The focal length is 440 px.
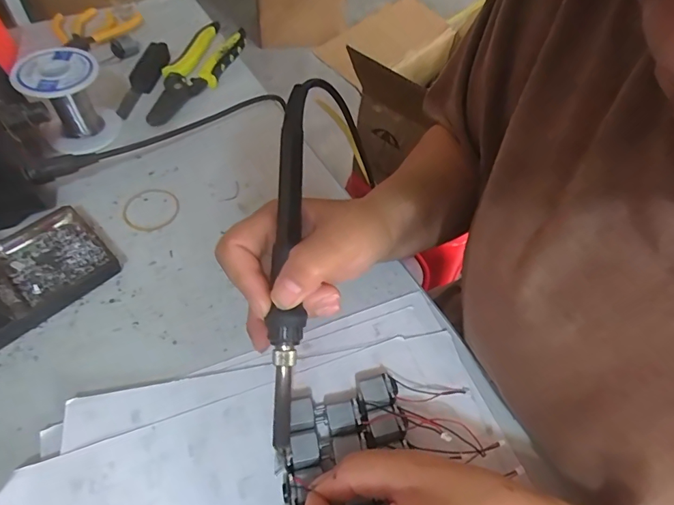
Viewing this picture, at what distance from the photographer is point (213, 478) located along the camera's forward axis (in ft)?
0.825

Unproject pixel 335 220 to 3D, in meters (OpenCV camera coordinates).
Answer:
(-0.001, -0.018, 0.247)

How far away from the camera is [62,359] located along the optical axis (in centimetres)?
28.7

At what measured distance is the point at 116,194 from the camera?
0.366 m

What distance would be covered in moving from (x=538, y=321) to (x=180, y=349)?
0.728ft

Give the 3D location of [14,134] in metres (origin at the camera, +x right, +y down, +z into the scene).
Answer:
(-0.247, -0.090, 0.338)

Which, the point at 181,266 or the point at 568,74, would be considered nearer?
the point at 568,74

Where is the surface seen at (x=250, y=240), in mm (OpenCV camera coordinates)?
(-48, -7, 245)

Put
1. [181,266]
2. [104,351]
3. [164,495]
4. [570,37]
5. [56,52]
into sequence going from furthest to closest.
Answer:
[56,52], [181,266], [104,351], [164,495], [570,37]

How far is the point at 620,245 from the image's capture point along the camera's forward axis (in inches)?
7.58

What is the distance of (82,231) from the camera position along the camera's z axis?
333mm

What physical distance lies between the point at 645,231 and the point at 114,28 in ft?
1.735

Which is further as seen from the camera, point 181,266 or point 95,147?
point 95,147

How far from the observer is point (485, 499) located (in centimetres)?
18.9

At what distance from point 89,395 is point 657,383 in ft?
0.983

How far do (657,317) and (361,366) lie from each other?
0.169m

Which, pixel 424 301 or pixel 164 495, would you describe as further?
pixel 424 301

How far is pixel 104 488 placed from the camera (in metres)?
0.242

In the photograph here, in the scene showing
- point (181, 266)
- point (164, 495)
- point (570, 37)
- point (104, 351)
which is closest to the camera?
point (570, 37)

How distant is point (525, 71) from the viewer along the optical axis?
0.823 feet

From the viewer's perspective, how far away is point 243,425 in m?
0.268

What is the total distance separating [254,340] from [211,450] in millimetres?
67

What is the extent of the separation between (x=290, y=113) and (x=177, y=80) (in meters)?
0.253
